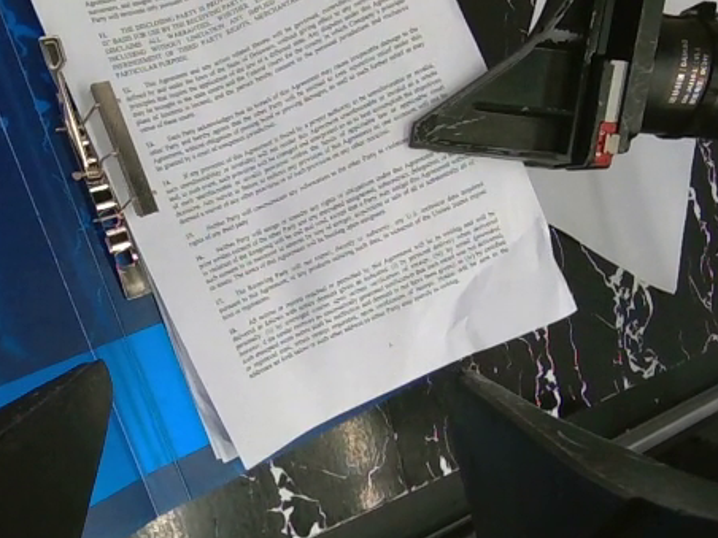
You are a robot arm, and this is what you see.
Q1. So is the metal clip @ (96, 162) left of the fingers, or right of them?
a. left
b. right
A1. a.

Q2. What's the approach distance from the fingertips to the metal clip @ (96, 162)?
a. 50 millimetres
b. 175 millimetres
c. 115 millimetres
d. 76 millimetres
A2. b.

